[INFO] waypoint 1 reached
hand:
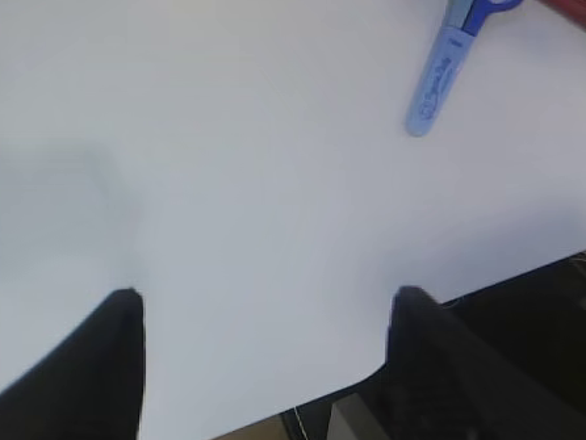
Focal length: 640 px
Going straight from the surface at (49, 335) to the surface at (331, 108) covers 210 millimetres.
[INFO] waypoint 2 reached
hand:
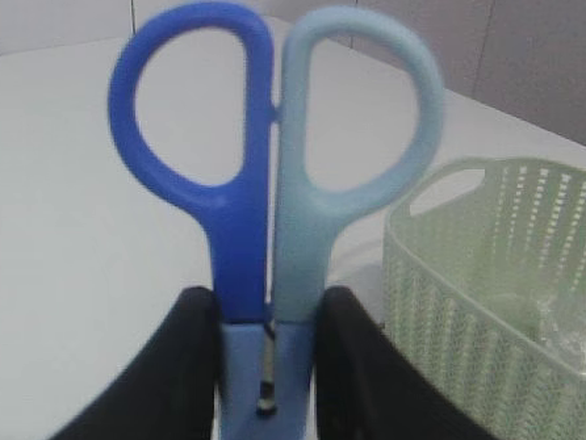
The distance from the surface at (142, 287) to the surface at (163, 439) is 358 millimetres.
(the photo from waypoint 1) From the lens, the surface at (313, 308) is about 382 millimetres away.
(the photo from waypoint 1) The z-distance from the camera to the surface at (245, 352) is 378 millimetres.
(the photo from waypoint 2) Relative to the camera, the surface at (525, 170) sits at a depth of 413 millimetres.
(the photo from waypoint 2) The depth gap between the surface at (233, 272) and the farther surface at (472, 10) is 1154 millimetres.
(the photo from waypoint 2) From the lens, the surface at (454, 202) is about 390 millimetres away.
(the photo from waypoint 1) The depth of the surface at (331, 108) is 384 millimetres.
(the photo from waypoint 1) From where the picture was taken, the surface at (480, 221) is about 390 millimetres away.
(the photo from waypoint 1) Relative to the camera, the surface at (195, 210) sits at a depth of 377 millimetres.
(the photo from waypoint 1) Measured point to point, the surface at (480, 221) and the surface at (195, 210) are 168 millimetres apart.
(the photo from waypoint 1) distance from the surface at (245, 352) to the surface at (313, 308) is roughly 47 millimetres
